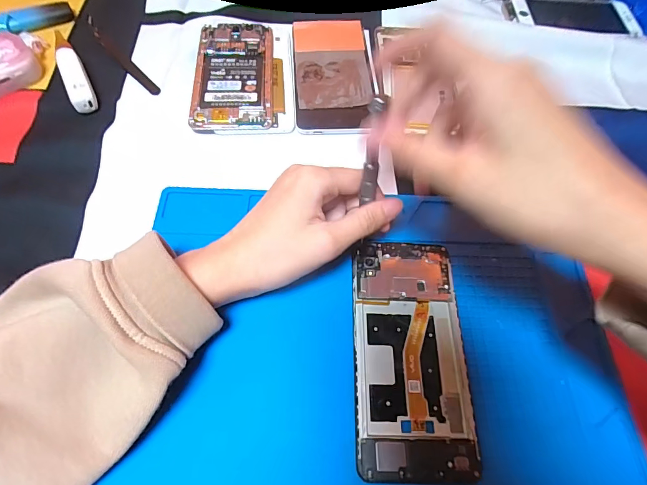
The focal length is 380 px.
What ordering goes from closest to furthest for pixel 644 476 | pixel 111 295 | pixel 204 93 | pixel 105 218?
pixel 111 295 < pixel 644 476 < pixel 105 218 < pixel 204 93

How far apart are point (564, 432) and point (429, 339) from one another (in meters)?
0.095

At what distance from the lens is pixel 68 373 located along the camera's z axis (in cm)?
19.3

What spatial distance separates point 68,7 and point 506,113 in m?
0.464

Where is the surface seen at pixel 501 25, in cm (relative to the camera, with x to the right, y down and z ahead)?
(20.0, -24.4, 42.8)

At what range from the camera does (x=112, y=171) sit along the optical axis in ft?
1.061

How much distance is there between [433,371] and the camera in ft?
0.798

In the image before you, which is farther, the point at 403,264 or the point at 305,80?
the point at 305,80

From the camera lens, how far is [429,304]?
26.4 centimetres

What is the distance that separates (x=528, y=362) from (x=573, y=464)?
0.194 ft

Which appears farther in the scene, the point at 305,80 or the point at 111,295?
the point at 305,80

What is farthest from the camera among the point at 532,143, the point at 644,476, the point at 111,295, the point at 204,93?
the point at 204,93

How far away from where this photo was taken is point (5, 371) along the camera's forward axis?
0.183m

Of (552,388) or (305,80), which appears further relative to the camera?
(305,80)

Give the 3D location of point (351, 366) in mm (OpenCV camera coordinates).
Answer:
(18, 79, 243)

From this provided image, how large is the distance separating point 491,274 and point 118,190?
1.004 ft

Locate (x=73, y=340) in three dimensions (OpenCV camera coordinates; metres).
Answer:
(-0.129, 0.051, 0.197)

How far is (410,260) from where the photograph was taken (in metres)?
0.275

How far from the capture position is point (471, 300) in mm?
271

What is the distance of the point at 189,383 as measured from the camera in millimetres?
235

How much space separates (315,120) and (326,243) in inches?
6.22

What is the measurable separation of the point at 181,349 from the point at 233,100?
0.742 feet

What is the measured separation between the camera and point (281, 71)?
14.56 inches
